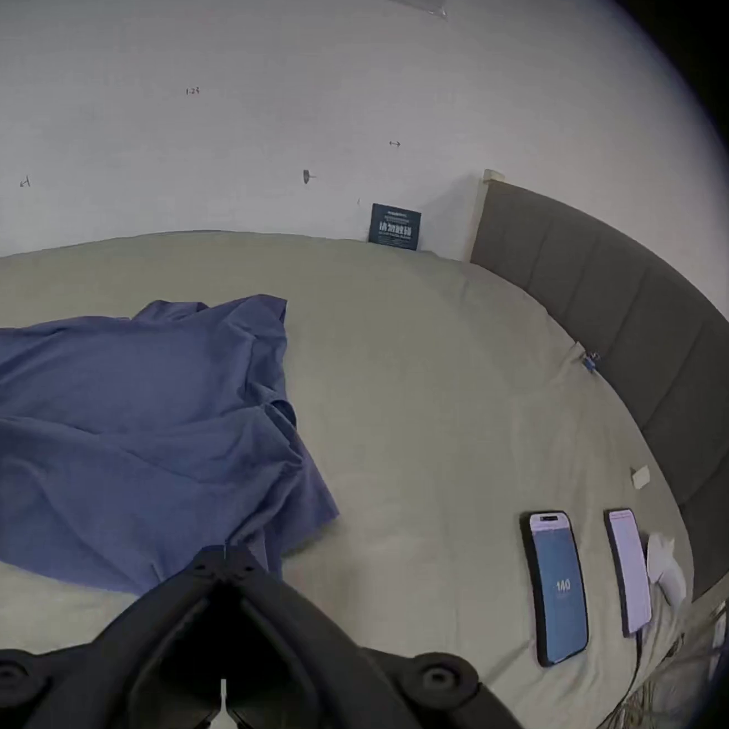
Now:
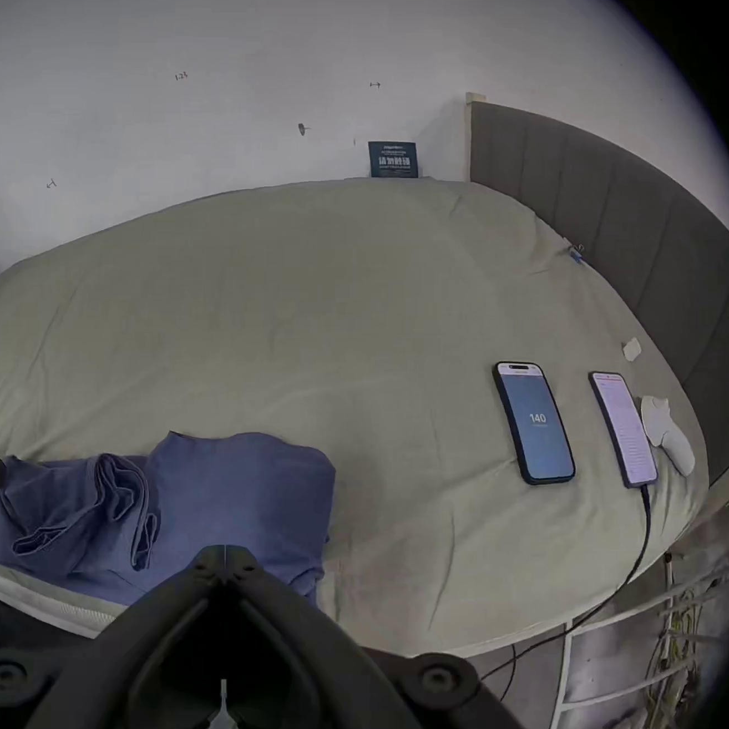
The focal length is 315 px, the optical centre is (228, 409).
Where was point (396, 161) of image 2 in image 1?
[398, 229]
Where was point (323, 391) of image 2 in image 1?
[319, 559]
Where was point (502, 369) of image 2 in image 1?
[533, 523]
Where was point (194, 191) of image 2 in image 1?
[175, 222]
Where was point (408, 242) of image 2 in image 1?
[422, 330]
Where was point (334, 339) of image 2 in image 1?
[337, 469]
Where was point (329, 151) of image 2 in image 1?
[331, 207]
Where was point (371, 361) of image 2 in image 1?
[386, 511]
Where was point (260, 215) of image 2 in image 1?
[246, 264]
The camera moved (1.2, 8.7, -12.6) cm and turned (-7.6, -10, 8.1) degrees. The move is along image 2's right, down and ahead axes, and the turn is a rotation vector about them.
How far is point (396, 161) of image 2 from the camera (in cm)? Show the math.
In image 1: (398, 229)
Lens distortion: too large to triangulate
Depth by eye ≈ 76.8 cm
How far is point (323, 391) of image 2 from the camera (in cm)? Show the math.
In image 1: (319, 559)
Lens distortion: too large to triangulate
Depth by eye ≈ 32.8 cm
